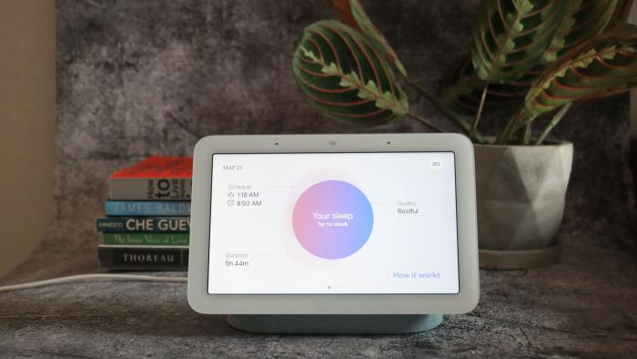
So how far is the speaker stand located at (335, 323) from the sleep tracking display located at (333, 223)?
~0.064 meters.

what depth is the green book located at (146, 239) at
~0.737 meters.

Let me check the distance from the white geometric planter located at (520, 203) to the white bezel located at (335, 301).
~0.212 meters.

